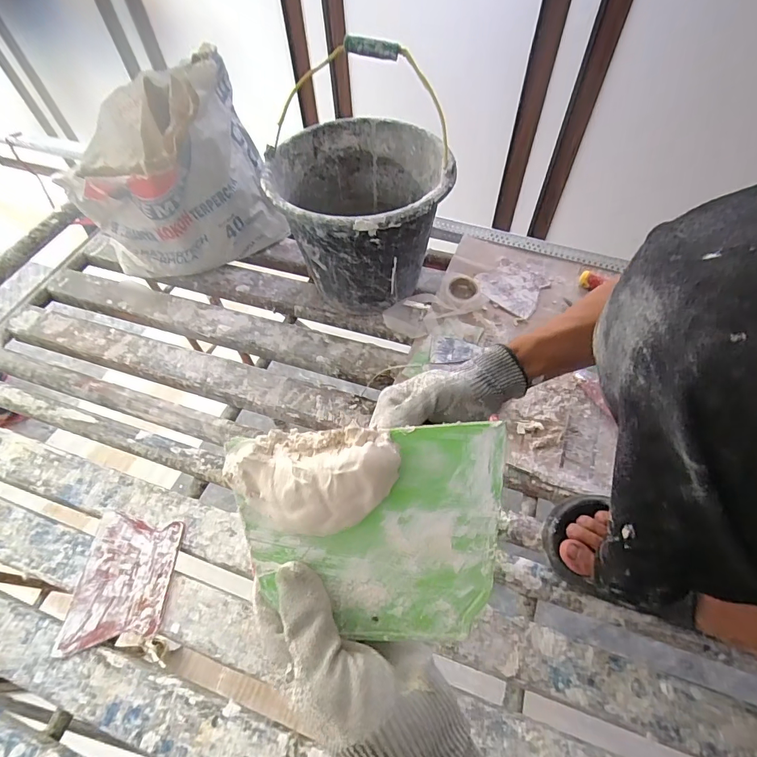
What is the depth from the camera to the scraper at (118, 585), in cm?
53.7
